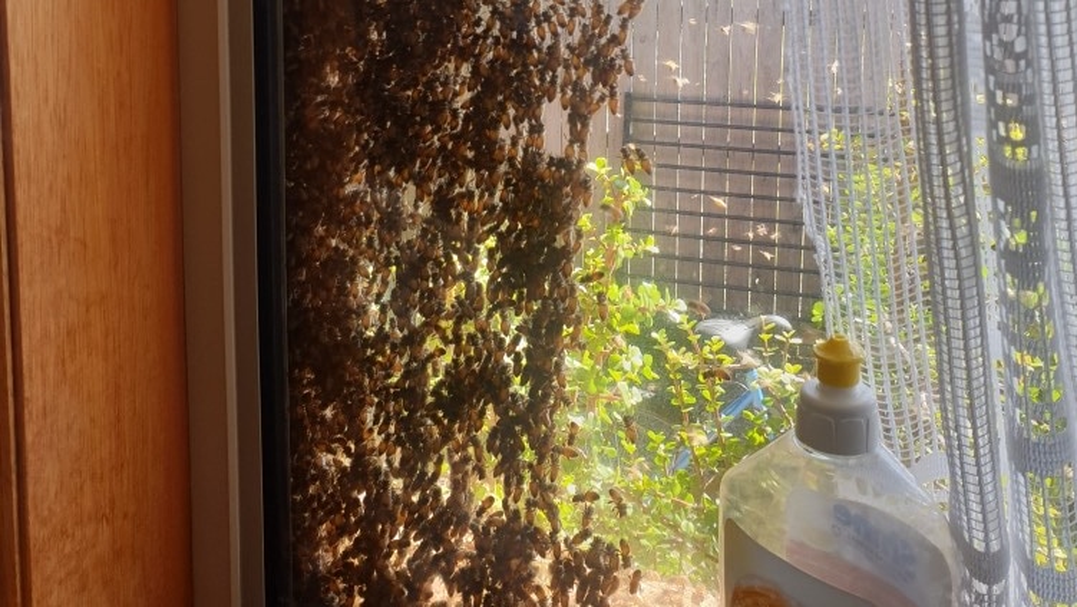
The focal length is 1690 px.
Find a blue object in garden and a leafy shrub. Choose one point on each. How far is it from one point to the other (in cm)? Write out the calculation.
Blue object in garden: pixel (726, 412), depth ≈ 326.7 cm
Leafy shrub: pixel (657, 399), depth ≈ 333.5 cm
Offset across the image ≈ 13.0 cm
Depth offset = 333.5 - 326.7 = 6.8 cm
Straight-line distance = √(offset across the image² + depth offset²) = √(13.0² + 6.8²) = 14.7 cm
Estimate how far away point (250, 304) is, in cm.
362.2
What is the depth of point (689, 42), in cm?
316.8
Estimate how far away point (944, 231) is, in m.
2.717
